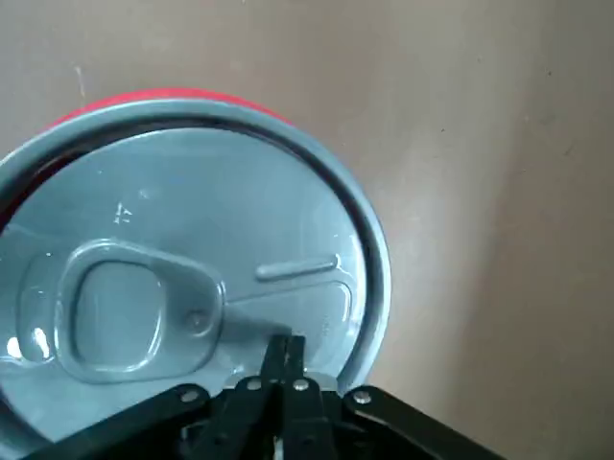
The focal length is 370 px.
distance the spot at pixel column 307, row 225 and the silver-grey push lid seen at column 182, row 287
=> The spot at pixel column 307, row 225 and the silver-grey push lid seen at column 182, row 287 sit about 5.7 cm from each other.
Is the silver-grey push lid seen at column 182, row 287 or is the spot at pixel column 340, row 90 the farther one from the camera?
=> Comparing the silver-grey push lid seen at column 182, row 287 with the spot at pixel column 340, row 90, the object at greater depth is the spot at pixel column 340, row 90.
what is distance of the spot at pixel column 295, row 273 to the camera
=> Along the camera's viewing axis, the spot at pixel column 295, row 273 is 16.0 cm out.
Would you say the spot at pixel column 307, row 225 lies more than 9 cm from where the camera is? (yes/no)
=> yes
